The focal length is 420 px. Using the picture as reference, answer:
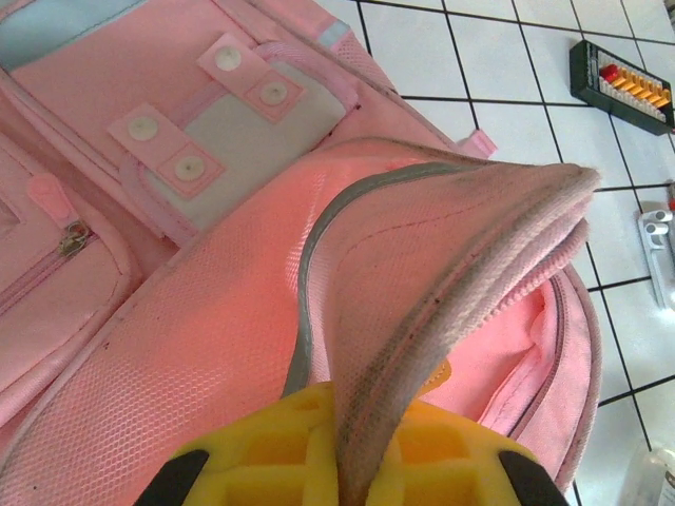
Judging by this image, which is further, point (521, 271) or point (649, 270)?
point (649, 270)

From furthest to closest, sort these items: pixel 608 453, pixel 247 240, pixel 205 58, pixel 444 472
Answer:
pixel 608 453
pixel 205 58
pixel 247 240
pixel 444 472

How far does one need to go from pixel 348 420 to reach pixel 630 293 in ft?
1.506

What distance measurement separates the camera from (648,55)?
0.537m

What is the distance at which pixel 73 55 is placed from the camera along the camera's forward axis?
0.740 feet

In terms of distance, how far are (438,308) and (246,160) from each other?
0.182m

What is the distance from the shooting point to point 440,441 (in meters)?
0.070

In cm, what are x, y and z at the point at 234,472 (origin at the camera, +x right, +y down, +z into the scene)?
(-1.5, 3.2, 6.1)

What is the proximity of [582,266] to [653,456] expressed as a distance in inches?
7.17

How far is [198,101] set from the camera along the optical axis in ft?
0.766

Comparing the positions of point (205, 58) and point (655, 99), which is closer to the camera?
point (205, 58)

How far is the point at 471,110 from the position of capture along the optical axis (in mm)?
401

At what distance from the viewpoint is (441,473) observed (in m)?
0.060

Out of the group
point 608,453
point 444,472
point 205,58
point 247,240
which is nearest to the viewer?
point 444,472

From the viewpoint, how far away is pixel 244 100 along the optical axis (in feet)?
0.781

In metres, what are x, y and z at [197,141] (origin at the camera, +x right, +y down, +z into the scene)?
(-0.075, -0.062, 0.225)

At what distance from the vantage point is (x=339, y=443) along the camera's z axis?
0.223 feet

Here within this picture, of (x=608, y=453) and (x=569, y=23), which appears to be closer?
(x=608, y=453)

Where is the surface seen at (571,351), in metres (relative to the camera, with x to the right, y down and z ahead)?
(0.102, 0.042, 0.179)

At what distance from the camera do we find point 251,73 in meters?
0.244

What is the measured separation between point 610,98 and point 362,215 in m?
0.493

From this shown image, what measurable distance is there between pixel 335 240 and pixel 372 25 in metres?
0.348

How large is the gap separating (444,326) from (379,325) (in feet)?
0.040
